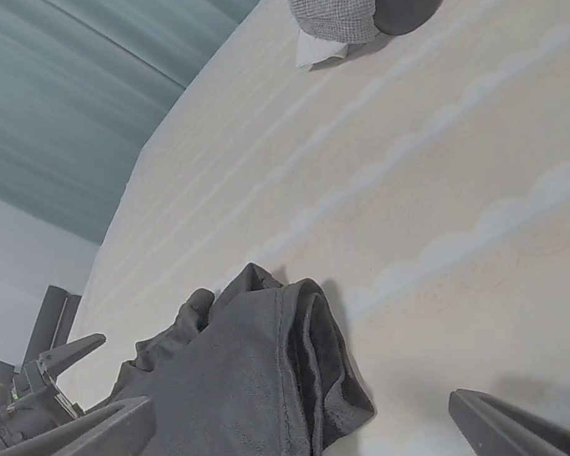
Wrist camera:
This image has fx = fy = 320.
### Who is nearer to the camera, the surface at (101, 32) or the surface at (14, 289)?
The surface at (101, 32)

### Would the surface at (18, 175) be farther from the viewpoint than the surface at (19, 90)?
Yep

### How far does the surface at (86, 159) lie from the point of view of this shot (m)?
Roughly 1.79 metres

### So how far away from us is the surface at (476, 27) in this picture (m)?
Roughly 0.18 metres

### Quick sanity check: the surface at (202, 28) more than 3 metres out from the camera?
Nope

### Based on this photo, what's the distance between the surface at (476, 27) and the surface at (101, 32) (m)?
Roughly 1.66 metres

